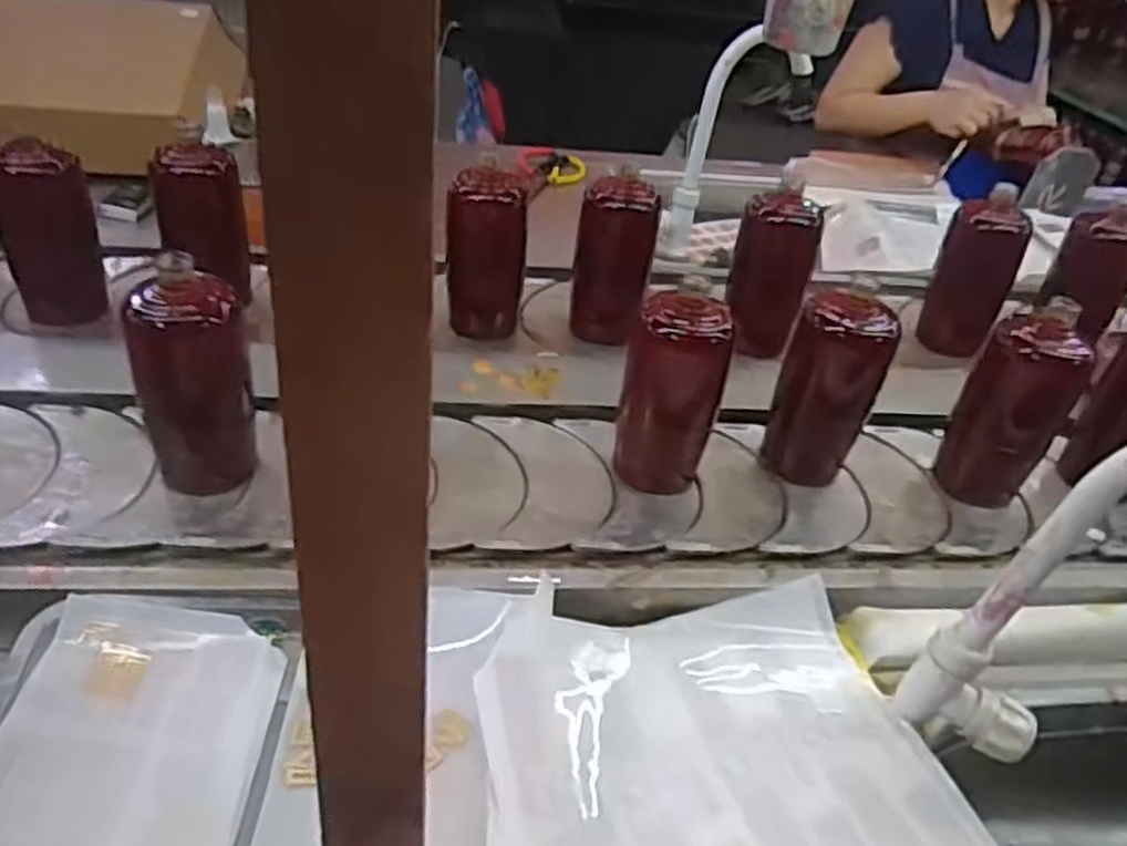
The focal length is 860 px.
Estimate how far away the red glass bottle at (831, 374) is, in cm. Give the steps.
Edge pixels: (863, 286), (790, 483)
Physical span ≈ 18.2 cm
Span in the image = √((863 - 790)² + (483 - 286)²) = 210 px
Depth = focal length × physical span / span in the image = 860 × 18.2 / 210 = 74.5 cm
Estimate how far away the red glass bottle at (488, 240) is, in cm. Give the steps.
Edge pixels: (487, 160), (487, 341)
Physical span ≈ 18.8 cm
Span in the image = 341 - 160 = 181 px
Depth = focal length × physical span / span in the image = 860 × 18.8 / 181 = 89.3 cm
